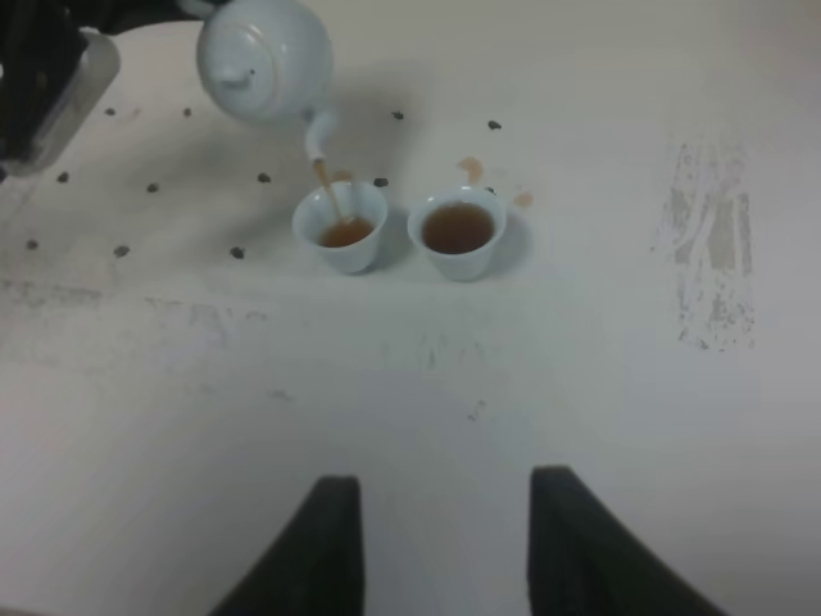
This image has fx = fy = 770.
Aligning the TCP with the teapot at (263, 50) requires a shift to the left.
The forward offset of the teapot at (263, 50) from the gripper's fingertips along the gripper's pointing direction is 30.4 centimeters.
